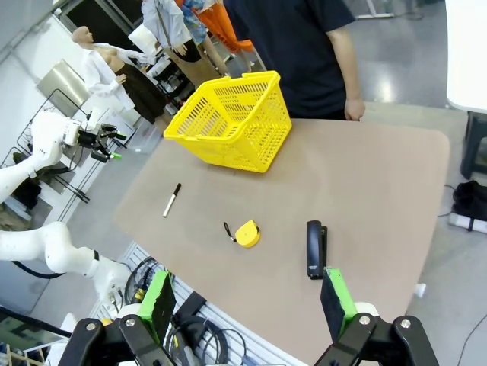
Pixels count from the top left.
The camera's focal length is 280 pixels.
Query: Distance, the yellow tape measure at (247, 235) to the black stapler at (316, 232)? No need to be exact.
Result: About 19 cm.
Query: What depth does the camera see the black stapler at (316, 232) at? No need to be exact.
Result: About 54 cm.
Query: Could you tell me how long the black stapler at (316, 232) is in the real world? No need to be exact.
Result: About 12 cm.
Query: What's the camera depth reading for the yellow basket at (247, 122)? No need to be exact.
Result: About 64 cm.
